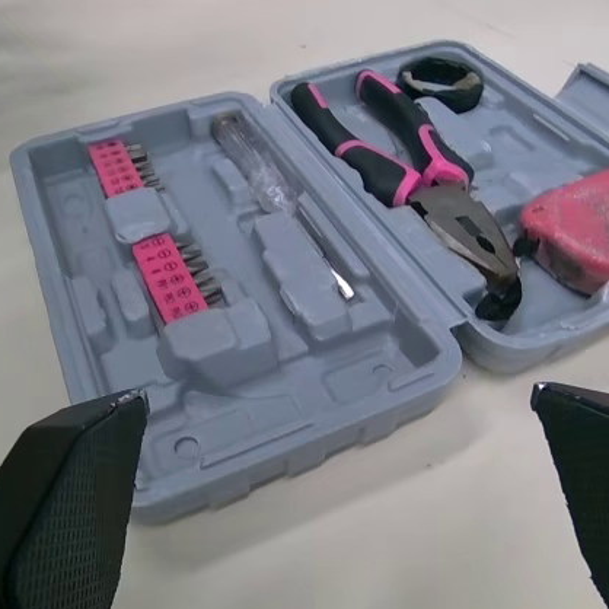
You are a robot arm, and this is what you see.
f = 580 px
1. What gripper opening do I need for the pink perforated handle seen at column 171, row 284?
1.6 centimetres.
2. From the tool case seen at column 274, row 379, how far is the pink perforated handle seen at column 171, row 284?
5.4 centimetres.
